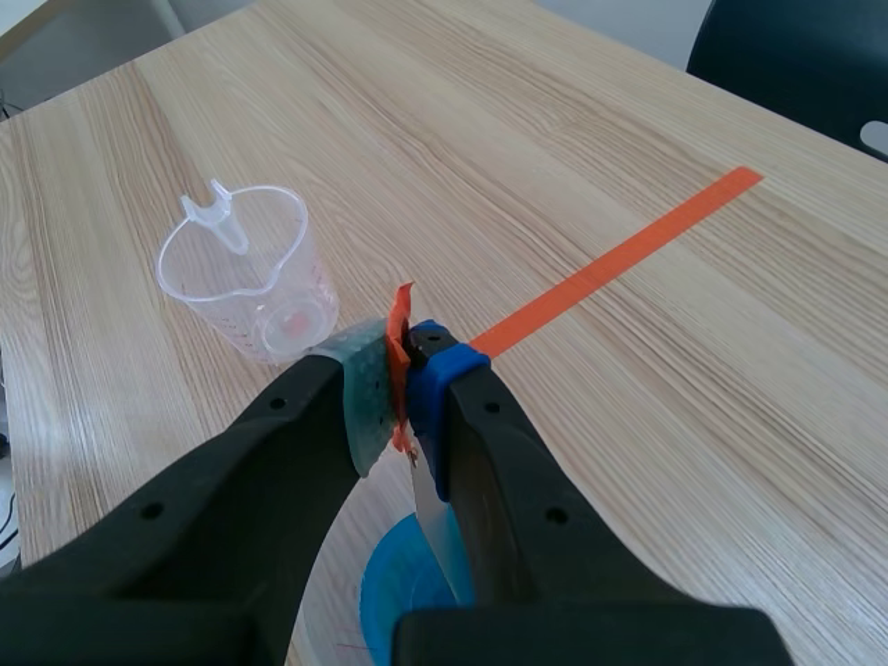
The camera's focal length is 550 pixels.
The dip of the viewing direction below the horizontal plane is 53°.
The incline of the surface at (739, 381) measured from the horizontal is 0°.
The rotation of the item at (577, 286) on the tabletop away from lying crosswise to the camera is 32°.
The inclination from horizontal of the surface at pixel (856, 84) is 67°.
